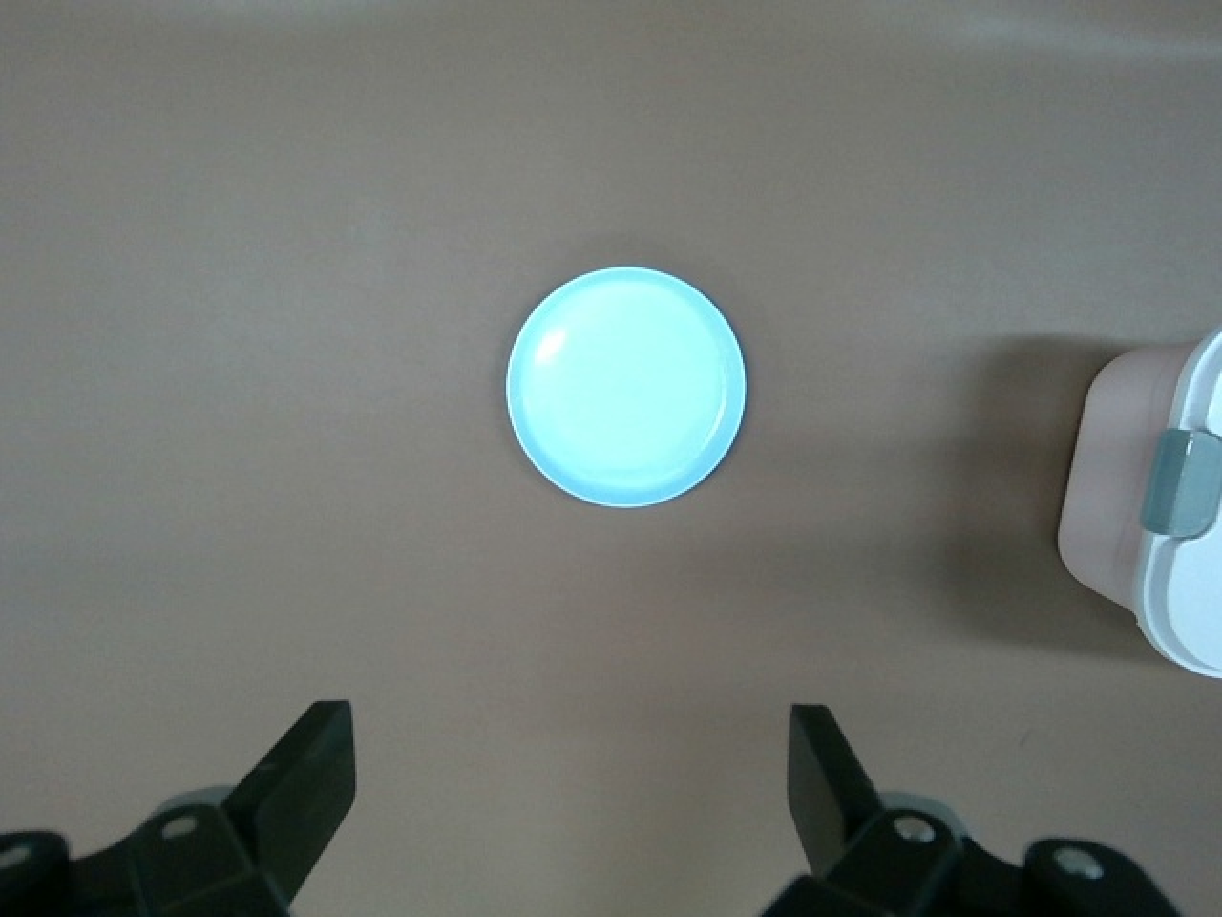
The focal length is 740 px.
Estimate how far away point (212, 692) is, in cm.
62.6
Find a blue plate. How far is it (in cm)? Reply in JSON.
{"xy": [625, 386], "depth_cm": 58.9}
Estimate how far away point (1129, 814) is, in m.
0.638
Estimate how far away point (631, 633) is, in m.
0.620
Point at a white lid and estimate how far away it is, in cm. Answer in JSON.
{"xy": [1177, 583], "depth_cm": 45.5}
